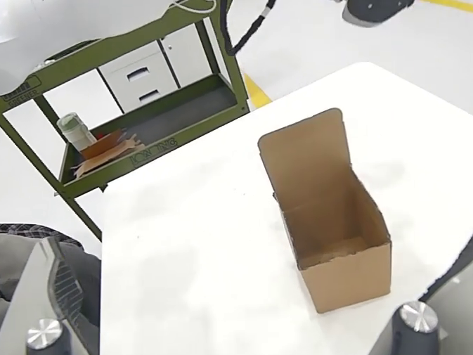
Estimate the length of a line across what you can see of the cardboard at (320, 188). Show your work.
Real span ≈ 19.1 cm
Edge pixels: (297, 123), (362, 301)
Span in the image = √((362 - 297)² + (301 - 123)²) = 189 px
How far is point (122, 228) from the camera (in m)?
0.564
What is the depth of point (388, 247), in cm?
29.8
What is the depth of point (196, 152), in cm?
64.1
